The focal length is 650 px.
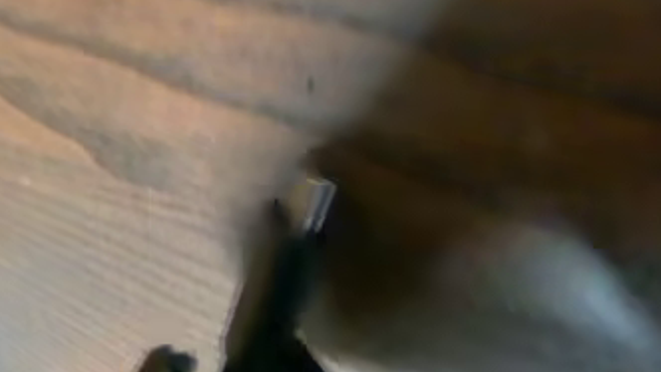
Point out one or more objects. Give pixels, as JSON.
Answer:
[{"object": "cable", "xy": [261, 331]}]

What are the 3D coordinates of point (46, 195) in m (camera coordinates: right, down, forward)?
(-0.058, 0.002, 0.125)

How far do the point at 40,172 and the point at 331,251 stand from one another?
0.220 ft

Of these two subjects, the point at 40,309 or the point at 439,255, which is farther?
the point at 40,309

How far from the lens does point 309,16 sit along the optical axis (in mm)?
72

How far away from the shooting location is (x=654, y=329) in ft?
0.233

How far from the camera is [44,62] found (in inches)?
4.04

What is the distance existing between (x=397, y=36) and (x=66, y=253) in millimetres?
96

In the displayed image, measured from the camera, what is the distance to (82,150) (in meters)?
0.109

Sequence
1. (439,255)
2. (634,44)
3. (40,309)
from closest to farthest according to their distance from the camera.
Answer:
(634,44), (439,255), (40,309)

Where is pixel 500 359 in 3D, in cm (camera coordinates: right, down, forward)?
(2.0, 2.1, 8.3)

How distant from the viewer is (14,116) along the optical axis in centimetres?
11.7

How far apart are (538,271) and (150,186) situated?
60 mm

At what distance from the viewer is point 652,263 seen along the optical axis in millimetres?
68

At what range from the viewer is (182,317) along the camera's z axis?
11.9 centimetres

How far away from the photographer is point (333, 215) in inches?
3.38

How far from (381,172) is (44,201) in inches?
3.20

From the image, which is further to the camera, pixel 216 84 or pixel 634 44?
pixel 216 84
